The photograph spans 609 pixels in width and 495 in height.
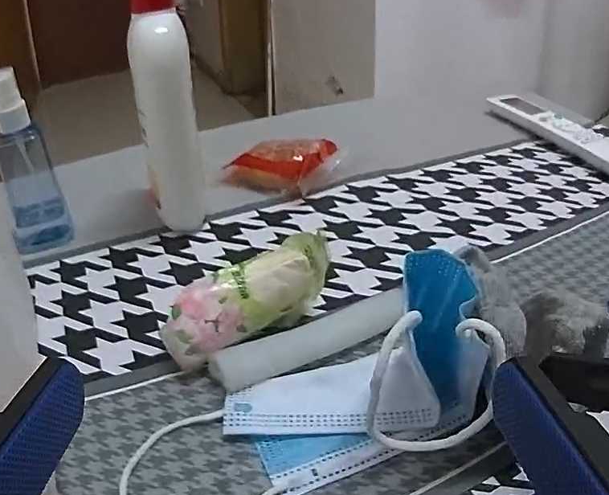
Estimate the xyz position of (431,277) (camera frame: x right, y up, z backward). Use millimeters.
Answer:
(41, -10, -158)

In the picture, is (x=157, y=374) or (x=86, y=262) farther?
(x=86, y=262)

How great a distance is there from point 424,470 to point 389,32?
134.6cm

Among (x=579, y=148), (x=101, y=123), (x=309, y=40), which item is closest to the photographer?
(x=579, y=148)

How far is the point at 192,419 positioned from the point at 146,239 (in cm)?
15.5

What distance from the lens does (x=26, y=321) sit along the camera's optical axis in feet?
0.75

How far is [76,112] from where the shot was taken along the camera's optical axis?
2736mm

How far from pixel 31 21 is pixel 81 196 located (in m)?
3.49

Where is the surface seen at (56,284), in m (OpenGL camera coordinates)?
(-0.157, -0.026, -0.287)

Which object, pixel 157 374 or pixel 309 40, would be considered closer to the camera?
pixel 157 374

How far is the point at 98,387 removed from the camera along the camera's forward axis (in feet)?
0.73

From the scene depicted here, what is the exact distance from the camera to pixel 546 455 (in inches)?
3.35

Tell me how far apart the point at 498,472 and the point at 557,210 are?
233 millimetres

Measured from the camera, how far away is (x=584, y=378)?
152 mm

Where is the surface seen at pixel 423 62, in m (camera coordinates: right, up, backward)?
(0.368, 0.562, -1.413)

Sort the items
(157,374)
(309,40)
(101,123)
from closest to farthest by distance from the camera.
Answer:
1. (157,374)
2. (309,40)
3. (101,123)

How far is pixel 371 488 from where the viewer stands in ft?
0.60

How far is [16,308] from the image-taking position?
215 millimetres

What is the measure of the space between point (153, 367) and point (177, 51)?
179 mm

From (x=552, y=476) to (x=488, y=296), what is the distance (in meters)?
0.08

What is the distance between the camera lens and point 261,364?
225 millimetres

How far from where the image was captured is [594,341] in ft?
0.61

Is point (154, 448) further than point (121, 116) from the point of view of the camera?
No
